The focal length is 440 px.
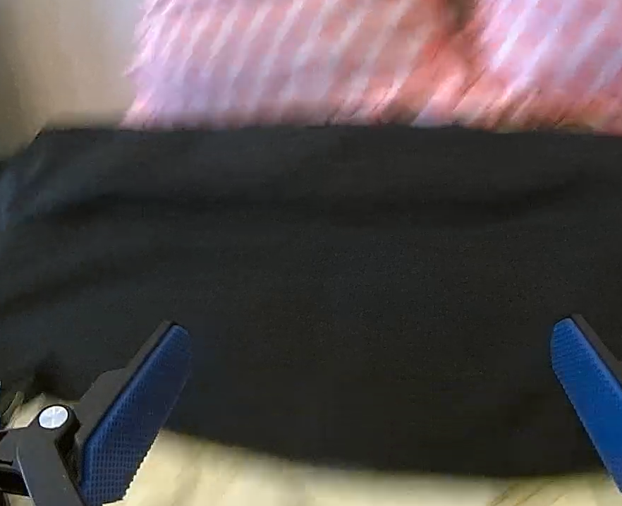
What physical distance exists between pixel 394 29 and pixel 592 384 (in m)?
0.434

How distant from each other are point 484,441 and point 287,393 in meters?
0.082

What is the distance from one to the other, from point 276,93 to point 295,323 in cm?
34.2

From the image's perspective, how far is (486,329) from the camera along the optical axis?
0.183 m

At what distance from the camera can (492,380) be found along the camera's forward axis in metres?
0.161

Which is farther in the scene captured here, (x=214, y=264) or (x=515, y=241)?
(x=214, y=264)

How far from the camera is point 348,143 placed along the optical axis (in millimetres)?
317

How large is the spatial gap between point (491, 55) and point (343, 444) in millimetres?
421

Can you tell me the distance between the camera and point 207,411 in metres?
0.176

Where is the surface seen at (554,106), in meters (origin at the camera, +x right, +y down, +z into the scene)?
(0.243, -0.144, 0.368)

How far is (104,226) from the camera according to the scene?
322 mm

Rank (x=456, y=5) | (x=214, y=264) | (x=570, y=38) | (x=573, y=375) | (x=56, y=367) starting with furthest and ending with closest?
1. (x=456, y=5)
2. (x=570, y=38)
3. (x=214, y=264)
4. (x=56, y=367)
5. (x=573, y=375)

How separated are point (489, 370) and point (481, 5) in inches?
17.09

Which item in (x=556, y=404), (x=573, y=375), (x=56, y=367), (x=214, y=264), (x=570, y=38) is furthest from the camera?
(x=570, y=38)

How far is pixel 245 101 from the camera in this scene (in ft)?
1.618

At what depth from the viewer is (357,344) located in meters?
0.193

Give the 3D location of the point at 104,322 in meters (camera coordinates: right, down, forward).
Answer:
(-0.121, 0.043, 0.233)

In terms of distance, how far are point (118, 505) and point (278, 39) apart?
46.1 centimetres

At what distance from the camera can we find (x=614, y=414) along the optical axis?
0.068 meters

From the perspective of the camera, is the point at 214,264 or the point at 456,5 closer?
the point at 214,264

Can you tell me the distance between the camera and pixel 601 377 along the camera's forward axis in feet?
0.248

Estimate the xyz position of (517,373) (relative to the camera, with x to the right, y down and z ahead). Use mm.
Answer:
(83, 52, 160)

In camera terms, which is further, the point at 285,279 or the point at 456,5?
the point at 456,5
